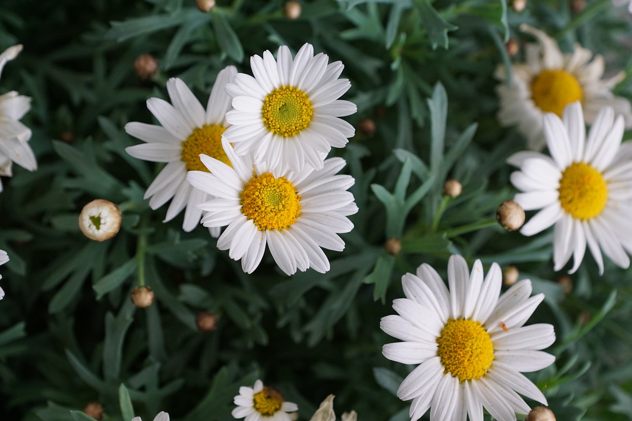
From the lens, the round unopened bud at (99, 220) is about 20.6 centimetres away.
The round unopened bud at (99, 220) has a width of 1.1 centimetres.
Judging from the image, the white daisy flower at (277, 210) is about 4.1 centimetres long.
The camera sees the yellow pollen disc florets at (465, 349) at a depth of 20.5 centimetres.
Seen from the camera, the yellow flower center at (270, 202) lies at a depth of 19.9 centimetres.
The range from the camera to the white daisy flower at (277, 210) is 19.9 centimetres.
